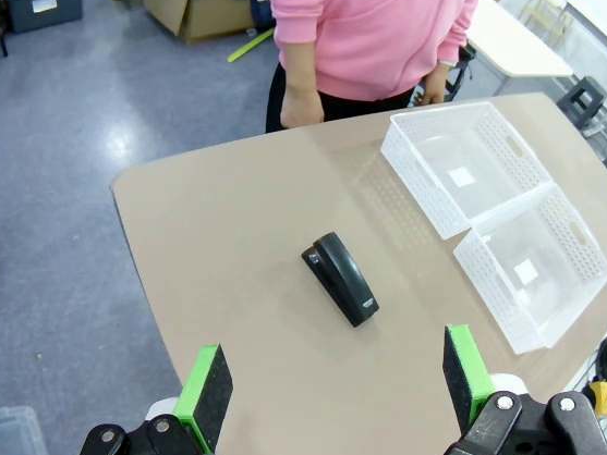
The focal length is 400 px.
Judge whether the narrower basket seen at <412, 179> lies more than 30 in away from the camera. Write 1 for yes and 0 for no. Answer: 0
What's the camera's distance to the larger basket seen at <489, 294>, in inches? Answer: Approximately 21.1 in.
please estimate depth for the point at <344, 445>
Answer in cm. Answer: Approximately 40.4 cm.
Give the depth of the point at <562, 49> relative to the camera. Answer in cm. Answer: Approximately 321.5 cm.
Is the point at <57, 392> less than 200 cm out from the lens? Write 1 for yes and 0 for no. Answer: 1
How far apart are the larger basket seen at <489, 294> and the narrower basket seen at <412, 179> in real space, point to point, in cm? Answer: Approximately 21.8 cm.
